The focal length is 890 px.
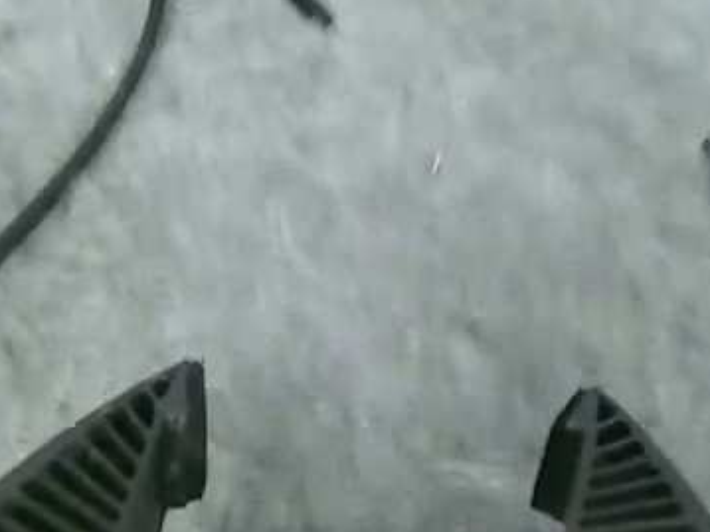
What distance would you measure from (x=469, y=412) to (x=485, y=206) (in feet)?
0.148

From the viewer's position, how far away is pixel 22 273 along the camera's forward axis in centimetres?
16.5

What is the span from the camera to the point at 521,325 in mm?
185

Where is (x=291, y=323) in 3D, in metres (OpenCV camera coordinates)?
(-0.012, 0.011, 0.174)

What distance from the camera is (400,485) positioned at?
16.8 centimetres

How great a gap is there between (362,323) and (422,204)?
30 millimetres

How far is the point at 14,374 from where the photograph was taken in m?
0.158

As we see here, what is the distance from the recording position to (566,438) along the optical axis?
0.392 ft

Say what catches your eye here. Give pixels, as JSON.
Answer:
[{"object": "long black cable", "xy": [50, 208]}]

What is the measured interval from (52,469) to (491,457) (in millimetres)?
95

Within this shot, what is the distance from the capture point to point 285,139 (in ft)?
0.618

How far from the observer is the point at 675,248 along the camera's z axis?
7.90 inches

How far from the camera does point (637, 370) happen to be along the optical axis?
0.616 feet

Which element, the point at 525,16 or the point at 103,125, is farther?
the point at 525,16

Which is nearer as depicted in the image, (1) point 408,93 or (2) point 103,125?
(2) point 103,125

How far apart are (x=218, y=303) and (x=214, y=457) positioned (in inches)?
1.16

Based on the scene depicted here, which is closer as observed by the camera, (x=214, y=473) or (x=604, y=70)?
(x=214, y=473)

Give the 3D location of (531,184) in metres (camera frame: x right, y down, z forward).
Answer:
(0.038, -0.018, 0.198)
